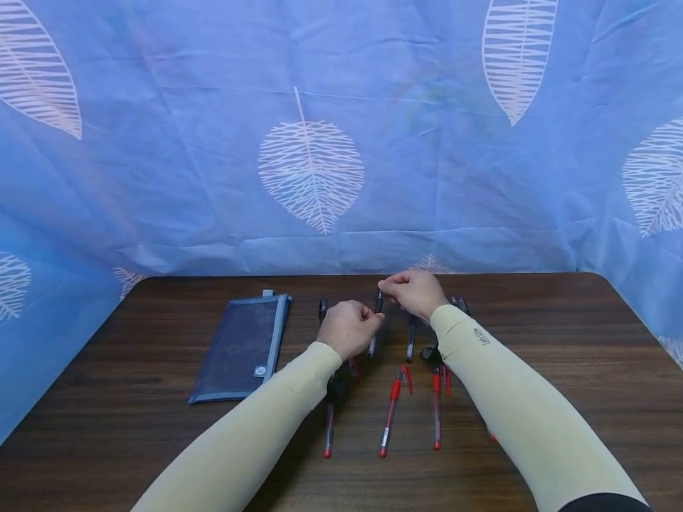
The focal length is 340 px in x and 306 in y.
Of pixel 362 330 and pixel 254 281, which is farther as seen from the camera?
pixel 254 281

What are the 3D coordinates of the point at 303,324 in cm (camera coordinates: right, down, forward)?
(-7.0, 14.5, 65.0)

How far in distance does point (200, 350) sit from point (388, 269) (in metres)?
0.39

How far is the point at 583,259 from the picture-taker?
68.3cm

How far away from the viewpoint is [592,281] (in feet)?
2.25

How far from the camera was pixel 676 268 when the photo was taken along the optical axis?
1.623 feet

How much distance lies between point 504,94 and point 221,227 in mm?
499

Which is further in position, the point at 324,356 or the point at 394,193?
the point at 394,193

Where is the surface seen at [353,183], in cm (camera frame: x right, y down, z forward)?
(2.1, -13.3, 56.3)

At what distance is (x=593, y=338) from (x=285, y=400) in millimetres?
530

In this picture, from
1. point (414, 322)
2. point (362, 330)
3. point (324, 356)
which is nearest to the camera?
point (324, 356)

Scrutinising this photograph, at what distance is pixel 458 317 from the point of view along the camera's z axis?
45.0 cm

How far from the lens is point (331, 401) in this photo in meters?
0.50

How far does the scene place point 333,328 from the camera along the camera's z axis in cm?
46.9

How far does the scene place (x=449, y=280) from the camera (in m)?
0.70

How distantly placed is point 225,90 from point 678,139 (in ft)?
2.17

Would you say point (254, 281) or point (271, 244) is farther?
point (254, 281)

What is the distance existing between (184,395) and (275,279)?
30.1 centimetres

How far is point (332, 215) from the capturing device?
61.3cm

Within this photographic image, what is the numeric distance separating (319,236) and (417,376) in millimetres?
321

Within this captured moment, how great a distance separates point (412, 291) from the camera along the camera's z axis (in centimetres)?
51.0

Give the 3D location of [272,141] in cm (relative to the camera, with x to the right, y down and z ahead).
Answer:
(-10.0, -18.7, 51.0)

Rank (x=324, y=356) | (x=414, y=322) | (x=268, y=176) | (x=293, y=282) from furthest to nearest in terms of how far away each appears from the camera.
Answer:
1. (x=293, y=282)
2. (x=414, y=322)
3. (x=268, y=176)
4. (x=324, y=356)
